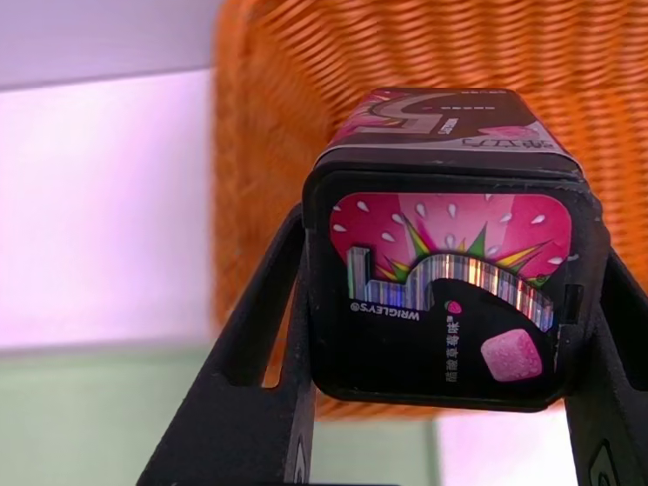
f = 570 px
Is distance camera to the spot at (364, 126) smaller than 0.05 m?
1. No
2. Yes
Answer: 1.
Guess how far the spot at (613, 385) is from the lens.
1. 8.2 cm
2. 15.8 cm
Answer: 1.
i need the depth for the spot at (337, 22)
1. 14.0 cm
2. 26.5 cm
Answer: 2.
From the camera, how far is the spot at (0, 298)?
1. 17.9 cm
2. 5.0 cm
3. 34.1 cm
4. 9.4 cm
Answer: 3.
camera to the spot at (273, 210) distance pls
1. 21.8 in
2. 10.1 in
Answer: 2.
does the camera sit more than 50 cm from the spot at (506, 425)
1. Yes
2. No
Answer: 2.
